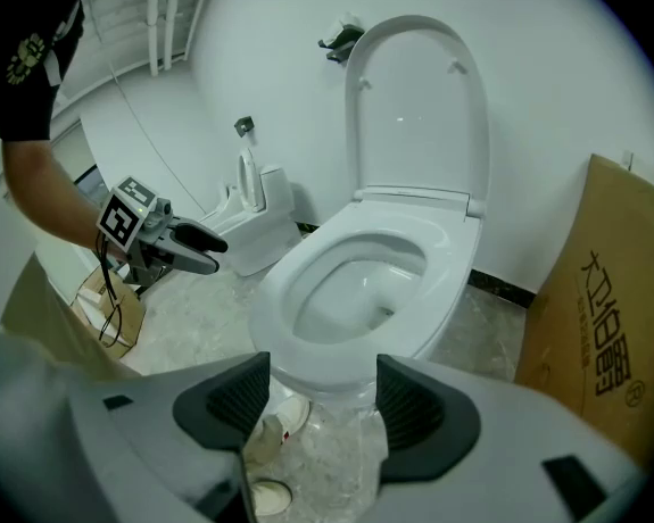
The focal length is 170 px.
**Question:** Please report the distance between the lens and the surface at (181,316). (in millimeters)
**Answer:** About 1043 mm.

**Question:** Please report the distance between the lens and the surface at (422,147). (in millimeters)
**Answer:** About 381 mm.

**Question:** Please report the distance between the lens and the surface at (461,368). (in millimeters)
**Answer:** About 453 mm.

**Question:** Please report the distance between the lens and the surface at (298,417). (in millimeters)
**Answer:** About 425 mm.

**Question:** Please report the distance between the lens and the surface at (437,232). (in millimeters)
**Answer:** About 337 mm.

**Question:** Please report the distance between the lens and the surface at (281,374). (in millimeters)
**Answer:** About 184 mm.

